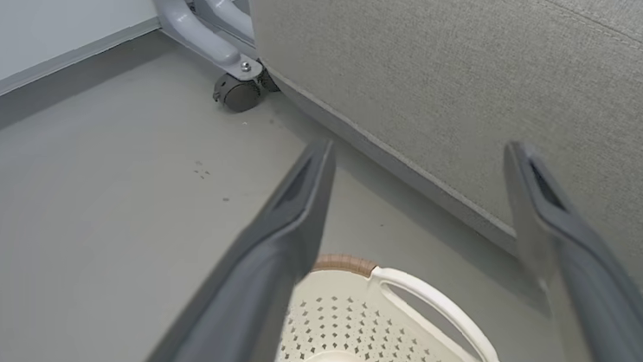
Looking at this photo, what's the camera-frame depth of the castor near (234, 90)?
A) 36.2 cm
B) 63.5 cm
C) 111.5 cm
B
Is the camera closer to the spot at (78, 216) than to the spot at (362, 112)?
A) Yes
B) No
B
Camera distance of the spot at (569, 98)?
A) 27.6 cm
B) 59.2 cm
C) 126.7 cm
A
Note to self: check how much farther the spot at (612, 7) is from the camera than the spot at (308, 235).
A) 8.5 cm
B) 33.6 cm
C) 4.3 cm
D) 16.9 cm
D
